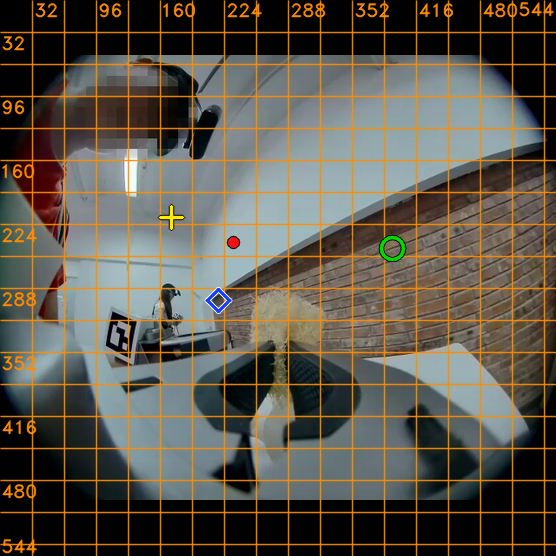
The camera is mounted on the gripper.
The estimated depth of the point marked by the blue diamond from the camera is 7.1 ft.
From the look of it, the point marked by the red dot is 5.0 ft from the camera.
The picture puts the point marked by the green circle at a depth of 1.8 ft.
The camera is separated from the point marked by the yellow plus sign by 7.5 ft.
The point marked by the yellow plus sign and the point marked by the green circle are 11.9 ft apart.
